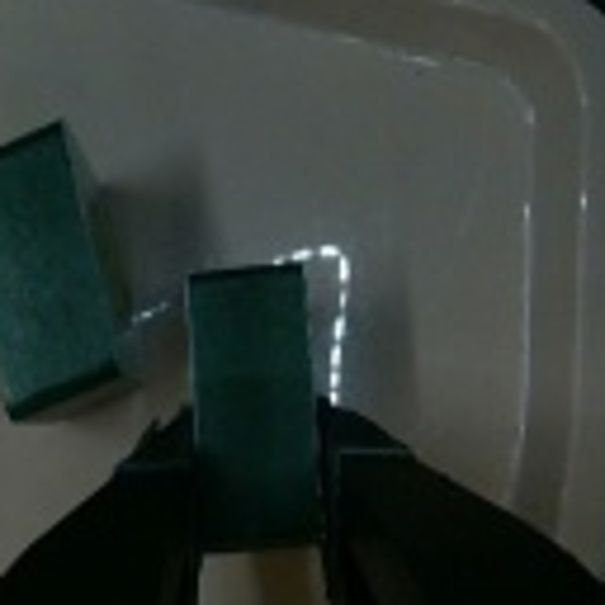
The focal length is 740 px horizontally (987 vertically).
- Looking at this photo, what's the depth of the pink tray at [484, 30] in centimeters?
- 17.5 cm
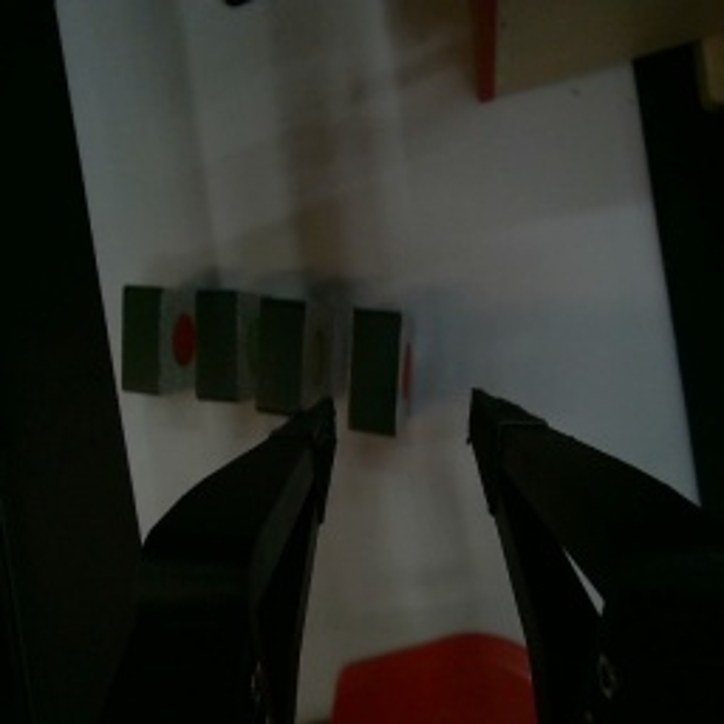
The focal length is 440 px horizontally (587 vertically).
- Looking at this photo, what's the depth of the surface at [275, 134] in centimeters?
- 21.1 cm
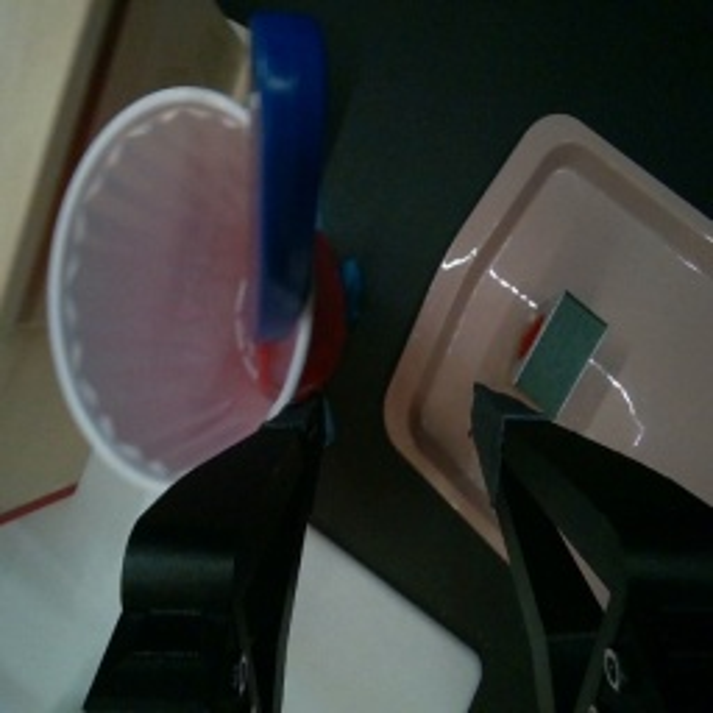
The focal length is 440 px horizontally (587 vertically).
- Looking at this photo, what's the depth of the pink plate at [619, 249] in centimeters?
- 26.3 cm
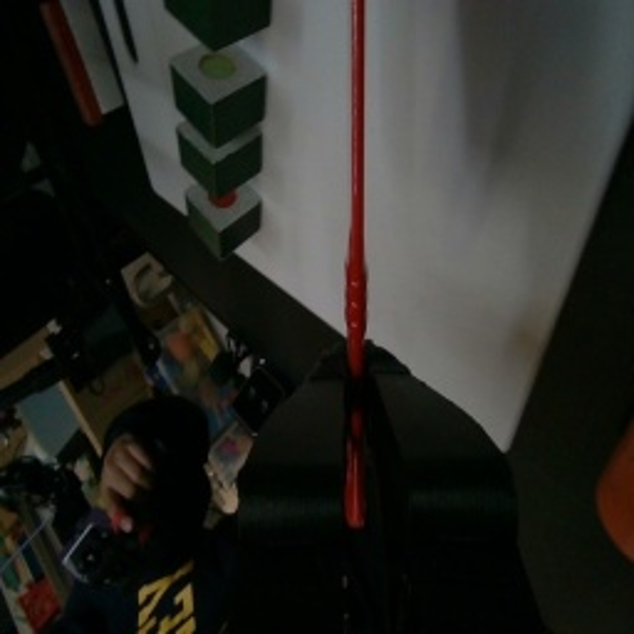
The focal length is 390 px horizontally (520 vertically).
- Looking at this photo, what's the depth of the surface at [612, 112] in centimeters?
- 11.3 cm
